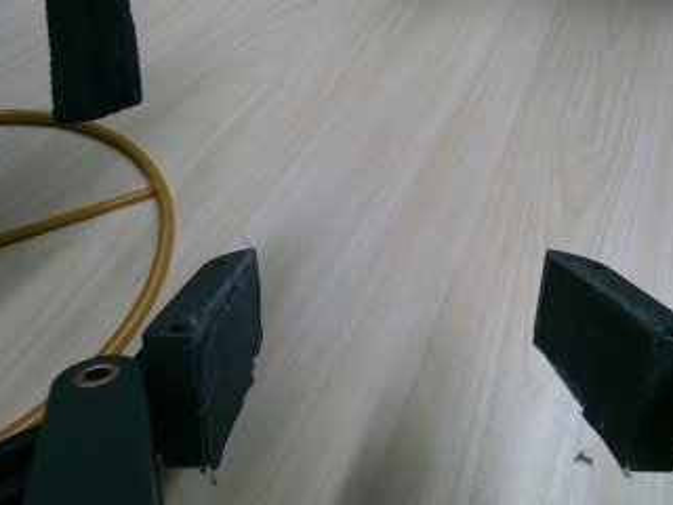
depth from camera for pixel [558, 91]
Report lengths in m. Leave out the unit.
0.237

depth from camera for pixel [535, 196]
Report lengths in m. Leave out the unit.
0.193

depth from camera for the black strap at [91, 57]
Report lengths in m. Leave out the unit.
0.078

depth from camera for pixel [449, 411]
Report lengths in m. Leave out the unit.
0.140

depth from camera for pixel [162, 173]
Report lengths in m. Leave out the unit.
0.197

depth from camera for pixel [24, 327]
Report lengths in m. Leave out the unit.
0.155

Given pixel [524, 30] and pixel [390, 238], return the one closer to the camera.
pixel [390, 238]

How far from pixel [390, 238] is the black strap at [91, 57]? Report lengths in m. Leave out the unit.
0.121

